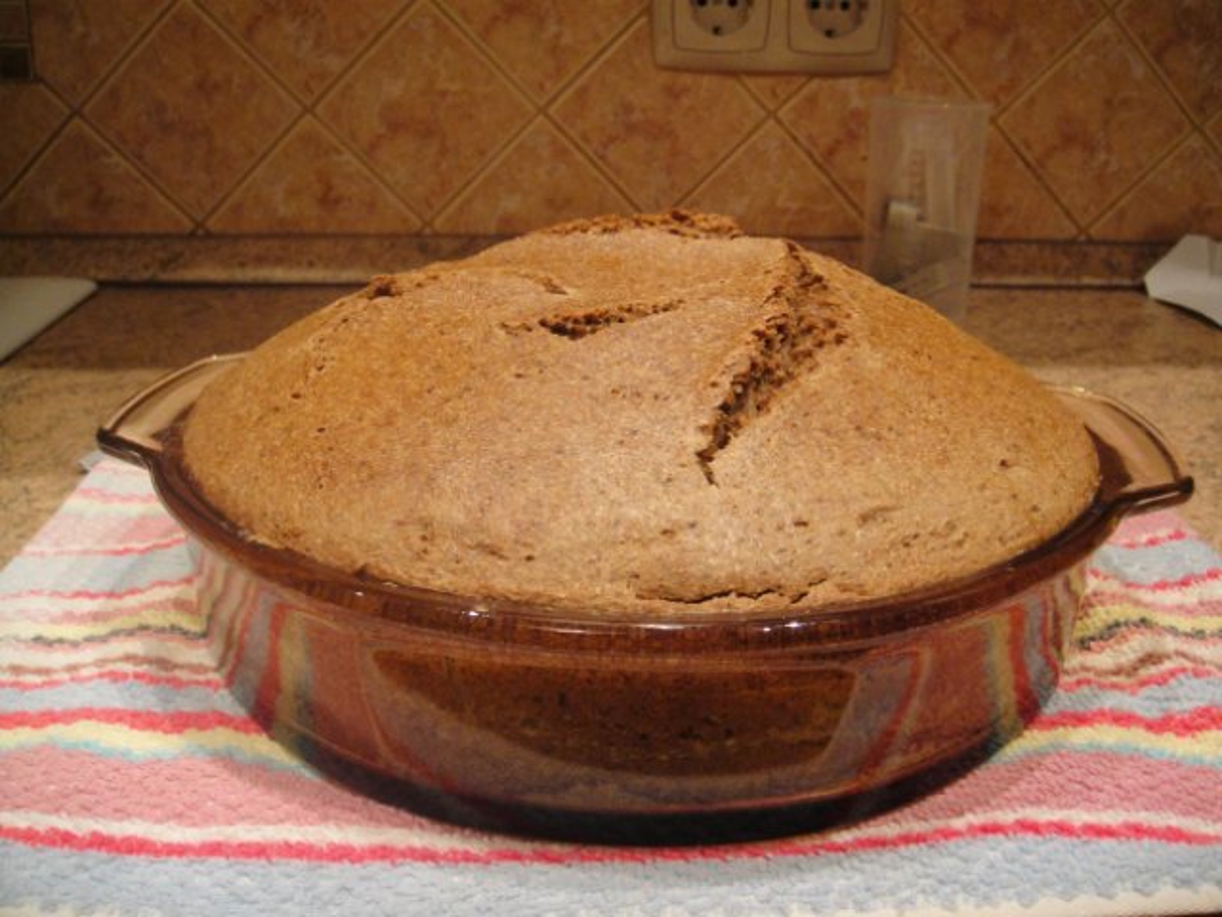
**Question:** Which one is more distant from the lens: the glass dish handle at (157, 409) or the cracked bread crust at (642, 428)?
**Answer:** The glass dish handle.

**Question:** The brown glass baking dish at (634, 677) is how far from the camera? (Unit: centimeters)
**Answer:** 38.8cm.

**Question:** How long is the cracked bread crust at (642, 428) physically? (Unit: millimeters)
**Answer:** 239mm.

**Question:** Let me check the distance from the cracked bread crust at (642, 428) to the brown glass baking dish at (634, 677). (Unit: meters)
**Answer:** 0.070m.

